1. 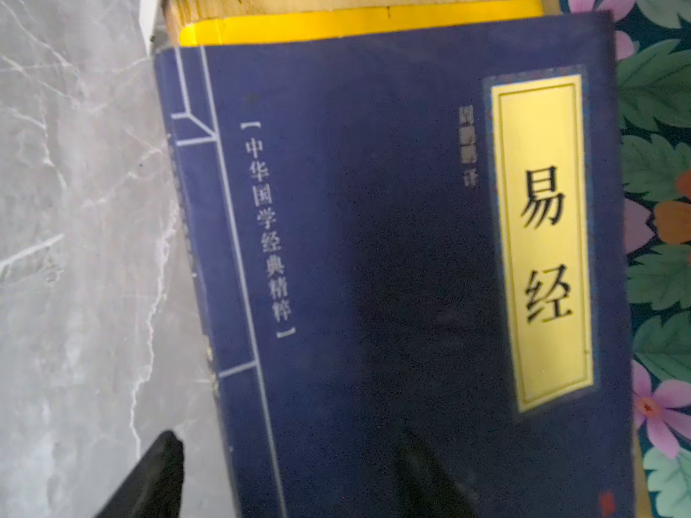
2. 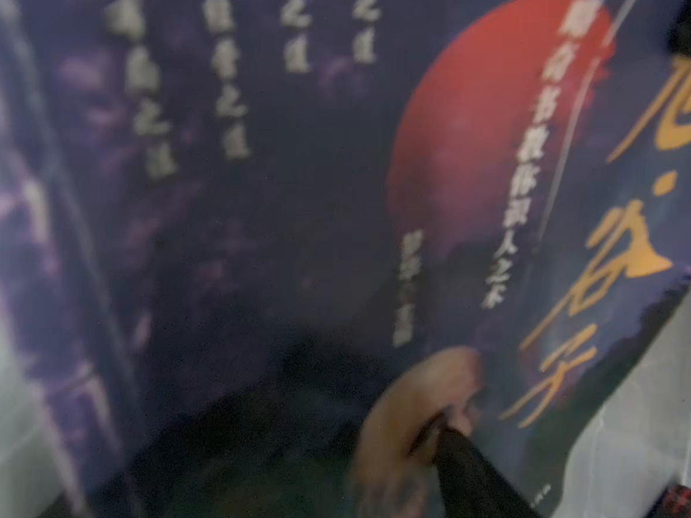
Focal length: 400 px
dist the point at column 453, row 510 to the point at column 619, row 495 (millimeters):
205
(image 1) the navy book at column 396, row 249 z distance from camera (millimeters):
111
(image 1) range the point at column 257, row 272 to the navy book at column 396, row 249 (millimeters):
39
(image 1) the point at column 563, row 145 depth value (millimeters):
131
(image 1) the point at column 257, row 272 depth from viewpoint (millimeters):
92
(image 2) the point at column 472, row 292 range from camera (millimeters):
94
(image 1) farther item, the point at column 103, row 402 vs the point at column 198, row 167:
point at column 103, row 402
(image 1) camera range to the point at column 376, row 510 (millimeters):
113
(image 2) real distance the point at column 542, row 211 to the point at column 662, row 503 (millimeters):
262
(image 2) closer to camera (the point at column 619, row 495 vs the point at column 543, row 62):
point at column 543, row 62
